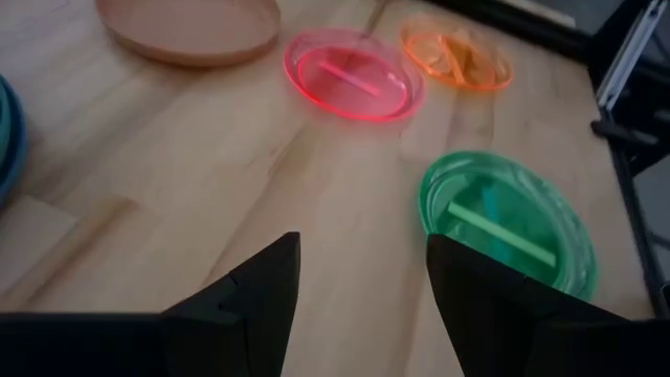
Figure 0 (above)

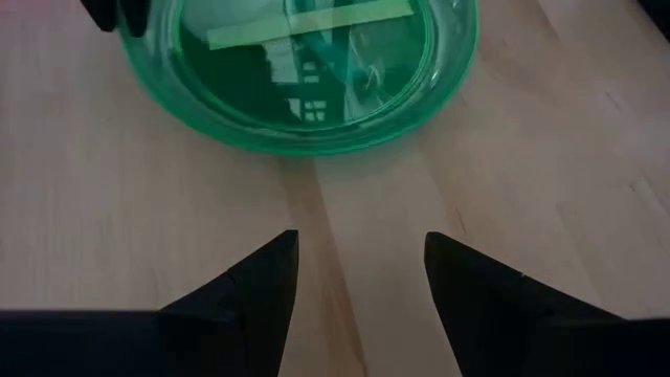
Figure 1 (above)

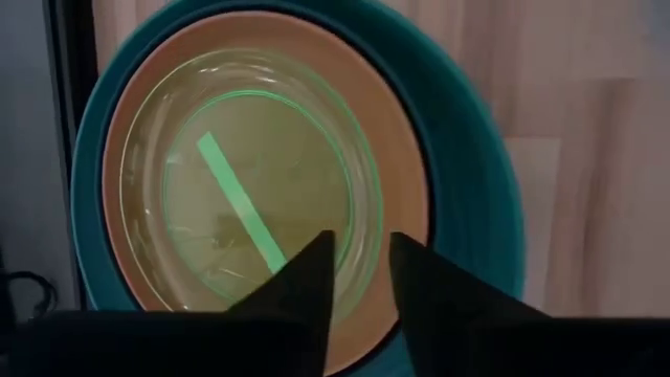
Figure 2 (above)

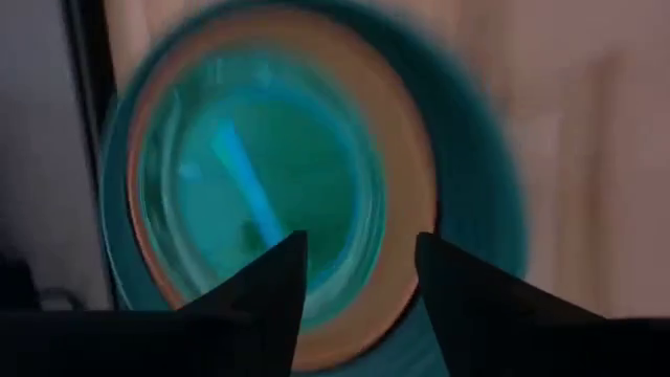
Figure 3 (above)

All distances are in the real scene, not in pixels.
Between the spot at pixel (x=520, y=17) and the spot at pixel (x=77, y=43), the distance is 262 mm.
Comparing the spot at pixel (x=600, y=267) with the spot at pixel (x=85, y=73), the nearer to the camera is the spot at pixel (x=600, y=267).
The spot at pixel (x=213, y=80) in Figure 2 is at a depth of 167 mm.
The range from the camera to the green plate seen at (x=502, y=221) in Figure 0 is 292 mm.
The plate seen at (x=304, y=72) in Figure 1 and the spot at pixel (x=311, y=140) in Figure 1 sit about 32 mm from each other.
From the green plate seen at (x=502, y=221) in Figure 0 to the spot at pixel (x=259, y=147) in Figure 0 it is 219 mm.
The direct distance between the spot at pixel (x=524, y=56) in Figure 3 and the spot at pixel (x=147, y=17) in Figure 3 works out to 216 mm.
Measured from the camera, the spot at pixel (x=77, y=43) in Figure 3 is 217 mm away.
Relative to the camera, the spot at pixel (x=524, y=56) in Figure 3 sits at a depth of 158 mm.
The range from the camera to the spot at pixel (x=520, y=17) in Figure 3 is 156 mm.
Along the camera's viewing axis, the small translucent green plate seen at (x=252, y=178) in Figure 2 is 173 mm out.
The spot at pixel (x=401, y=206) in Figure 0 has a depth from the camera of 284 mm.
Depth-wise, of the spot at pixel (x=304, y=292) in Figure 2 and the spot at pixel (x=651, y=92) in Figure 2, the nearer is the spot at pixel (x=304, y=292) in Figure 2.
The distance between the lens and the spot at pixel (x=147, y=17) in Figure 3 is 208 mm.
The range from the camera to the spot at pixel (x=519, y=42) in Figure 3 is 158 mm.
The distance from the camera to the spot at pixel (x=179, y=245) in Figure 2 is 186 mm.
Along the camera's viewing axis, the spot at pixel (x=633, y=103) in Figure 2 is 144 mm out.
